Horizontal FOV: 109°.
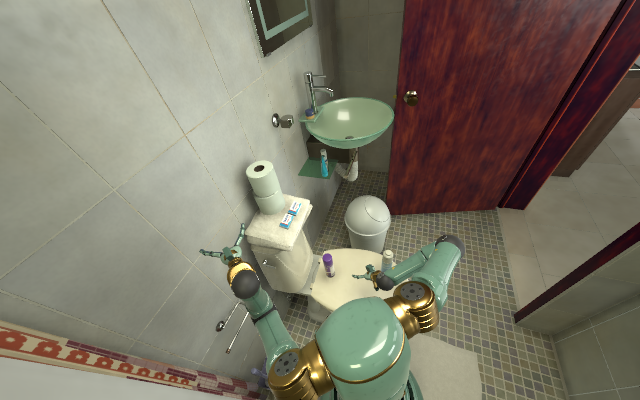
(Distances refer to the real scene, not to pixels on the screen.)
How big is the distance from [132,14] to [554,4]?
1.496 meters

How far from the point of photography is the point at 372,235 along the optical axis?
1.451 meters

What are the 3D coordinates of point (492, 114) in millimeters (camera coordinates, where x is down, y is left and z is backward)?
(-478, -964, -1292)

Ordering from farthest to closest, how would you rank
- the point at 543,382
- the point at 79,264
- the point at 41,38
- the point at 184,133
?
the point at 543,382
the point at 184,133
the point at 79,264
the point at 41,38

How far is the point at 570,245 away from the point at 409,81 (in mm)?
1592

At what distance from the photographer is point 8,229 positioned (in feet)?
1.232

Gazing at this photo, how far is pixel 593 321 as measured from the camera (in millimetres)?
1017

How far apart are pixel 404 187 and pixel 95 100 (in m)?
1.653

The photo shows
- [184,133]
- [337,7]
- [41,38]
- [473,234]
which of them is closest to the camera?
[41,38]

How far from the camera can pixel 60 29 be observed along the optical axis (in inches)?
15.62

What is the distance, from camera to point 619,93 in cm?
150.4

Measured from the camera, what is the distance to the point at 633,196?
1765 mm

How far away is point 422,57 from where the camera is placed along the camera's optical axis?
110.7 cm

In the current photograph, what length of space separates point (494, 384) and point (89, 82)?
1870mm

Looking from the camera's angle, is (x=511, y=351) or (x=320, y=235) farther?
(x=320, y=235)

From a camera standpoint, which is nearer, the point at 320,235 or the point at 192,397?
the point at 192,397

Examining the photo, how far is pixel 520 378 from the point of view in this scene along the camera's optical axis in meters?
1.149

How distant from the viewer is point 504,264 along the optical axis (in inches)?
60.82

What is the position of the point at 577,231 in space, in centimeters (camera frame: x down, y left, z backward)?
(22.2, -181.8, -163.4)

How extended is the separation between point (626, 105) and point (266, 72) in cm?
232.9

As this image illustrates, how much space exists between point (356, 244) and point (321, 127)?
820 mm

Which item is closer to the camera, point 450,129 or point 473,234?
point 450,129

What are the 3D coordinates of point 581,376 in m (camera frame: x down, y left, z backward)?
(0.788, -1.168, -1.033)
